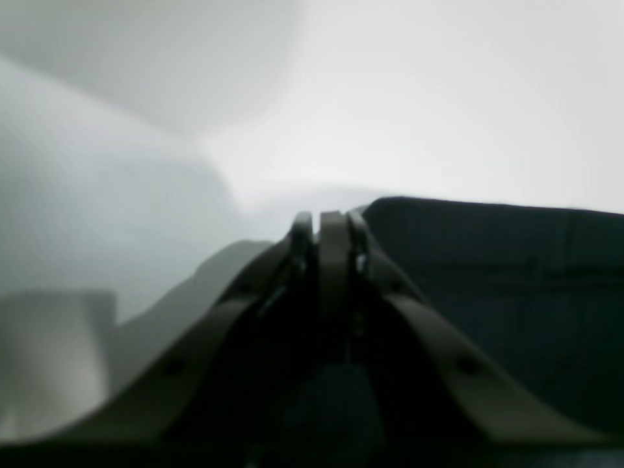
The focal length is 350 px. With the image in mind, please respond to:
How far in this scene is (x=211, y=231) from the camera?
0.155m

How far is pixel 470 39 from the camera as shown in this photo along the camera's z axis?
18.2 cm

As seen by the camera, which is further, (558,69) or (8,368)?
(558,69)

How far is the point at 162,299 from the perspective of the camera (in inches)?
5.95

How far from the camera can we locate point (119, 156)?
0.485 feet

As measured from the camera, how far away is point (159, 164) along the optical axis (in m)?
0.151

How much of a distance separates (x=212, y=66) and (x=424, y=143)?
106 mm

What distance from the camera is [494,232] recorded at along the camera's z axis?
0.177 m

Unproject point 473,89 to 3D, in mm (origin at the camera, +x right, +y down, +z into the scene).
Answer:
(85, -76, 183)

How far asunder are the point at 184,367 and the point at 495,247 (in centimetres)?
16.1

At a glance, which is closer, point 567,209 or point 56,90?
point 56,90

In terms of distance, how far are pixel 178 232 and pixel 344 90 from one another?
0.100 metres

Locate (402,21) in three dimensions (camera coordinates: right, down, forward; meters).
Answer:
(0.045, -0.106, 0.175)

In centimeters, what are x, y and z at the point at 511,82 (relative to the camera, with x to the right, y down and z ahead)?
(10.8, -8.2, 18.8)

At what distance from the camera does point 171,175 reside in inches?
5.97

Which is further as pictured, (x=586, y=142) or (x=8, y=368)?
(x=586, y=142)

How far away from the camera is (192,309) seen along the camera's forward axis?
15.4 centimetres

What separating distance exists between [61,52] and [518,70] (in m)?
0.218

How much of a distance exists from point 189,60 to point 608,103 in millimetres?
234

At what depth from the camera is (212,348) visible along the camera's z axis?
0.067m
